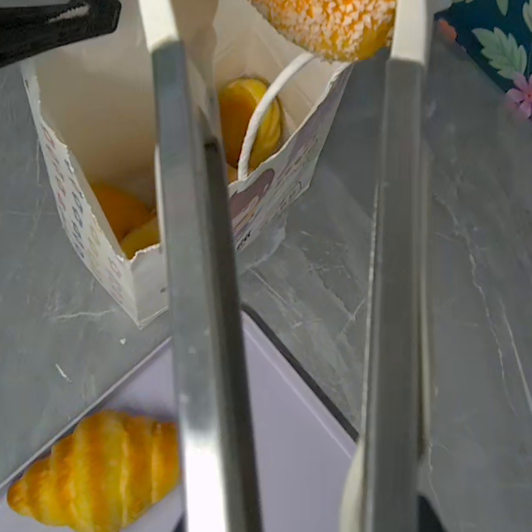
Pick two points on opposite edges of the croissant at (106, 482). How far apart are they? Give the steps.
Actual size ≈ 7.6 cm
Edges: (67, 436), (137, 518)
Size in the image = √((137 − 67)² + (518 − 436)²) = 108 px
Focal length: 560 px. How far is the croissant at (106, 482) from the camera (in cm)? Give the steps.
Depth = focal length × actual size ÷ size in the image = 560 × 7.6 ÷ 108 = 39.4 cm
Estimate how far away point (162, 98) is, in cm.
8.6
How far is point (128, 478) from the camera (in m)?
0.399
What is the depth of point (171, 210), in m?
0.078
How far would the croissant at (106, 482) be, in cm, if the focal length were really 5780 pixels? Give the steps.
Depth = focal length × actual size ÷ size in the image = 5780 × 7.6 ÷ 108 = 406.7 cm
